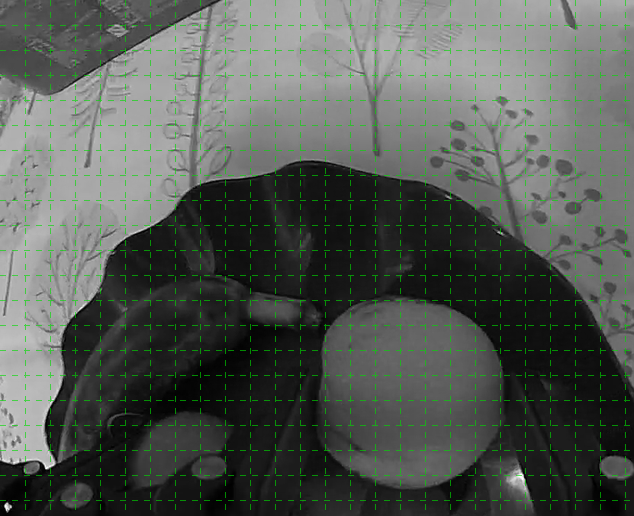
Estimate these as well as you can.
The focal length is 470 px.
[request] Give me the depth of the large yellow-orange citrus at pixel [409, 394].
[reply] ~3.9 inches
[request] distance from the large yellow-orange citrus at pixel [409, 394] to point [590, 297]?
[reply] ~3.2 inches
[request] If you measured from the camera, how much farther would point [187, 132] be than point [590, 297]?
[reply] ~3.5 inches
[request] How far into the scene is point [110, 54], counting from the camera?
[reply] ~10.6 inches
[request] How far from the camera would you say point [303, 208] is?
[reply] ~6.4 inches
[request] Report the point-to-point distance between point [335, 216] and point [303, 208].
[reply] ~0.5 inches
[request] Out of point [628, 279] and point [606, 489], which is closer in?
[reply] Point [606, 489]
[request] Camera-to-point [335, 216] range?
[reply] ~6.2 inches
